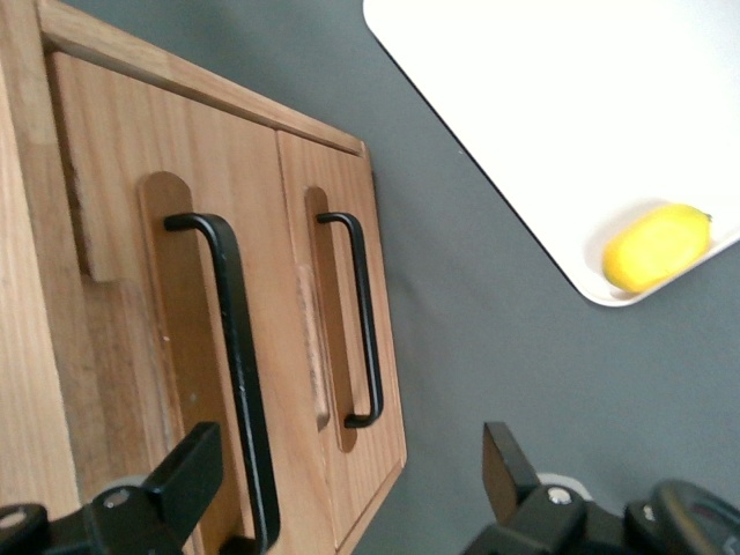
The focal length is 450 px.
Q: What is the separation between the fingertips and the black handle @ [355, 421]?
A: Approximately 20.3 centimeters.
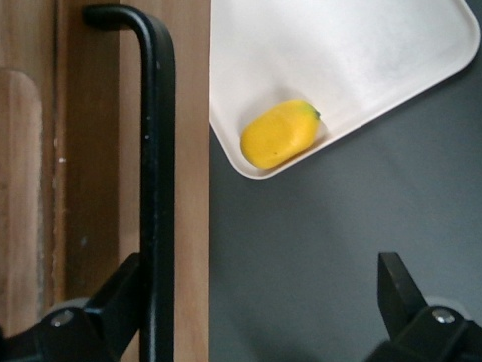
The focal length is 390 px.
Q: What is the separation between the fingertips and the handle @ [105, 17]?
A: Approximately 11.1 centimeters.
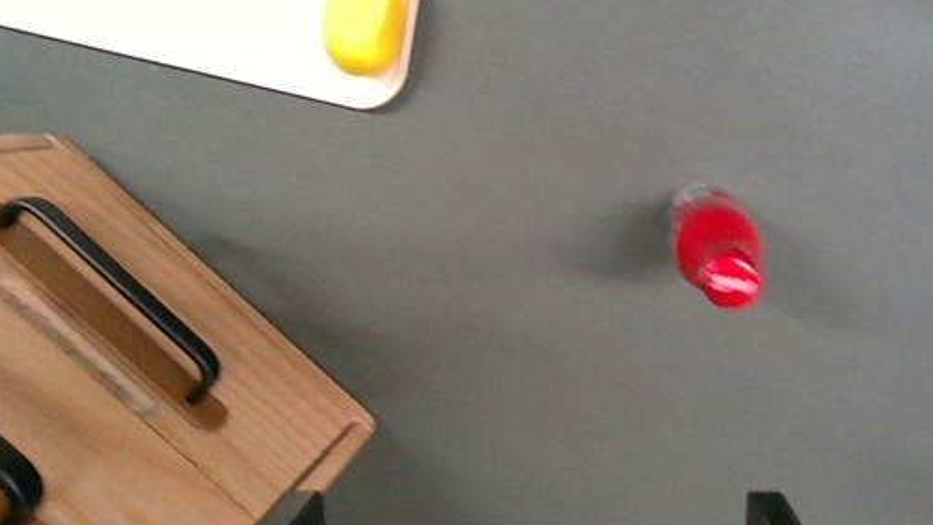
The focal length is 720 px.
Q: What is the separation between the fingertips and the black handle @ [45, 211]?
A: Approximately 44.2 centimeters.
